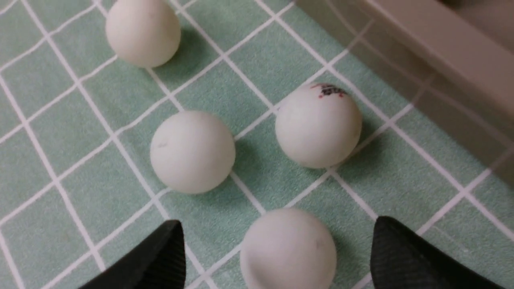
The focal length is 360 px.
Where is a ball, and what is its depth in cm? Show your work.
Pixel: (193, 145)
Endpoints: (150, 149), (235, 155)
Size in the image = sqrt((235 - 150)**2 + (155 - 149)**2) = 85 px
Real size ~ 3.8 cm
Depth = focal length * real size / size in the image = 360 * 3.8 / 85 = 16.1 cm
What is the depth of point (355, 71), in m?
0.201
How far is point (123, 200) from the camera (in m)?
0.191
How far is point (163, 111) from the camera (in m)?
0.207
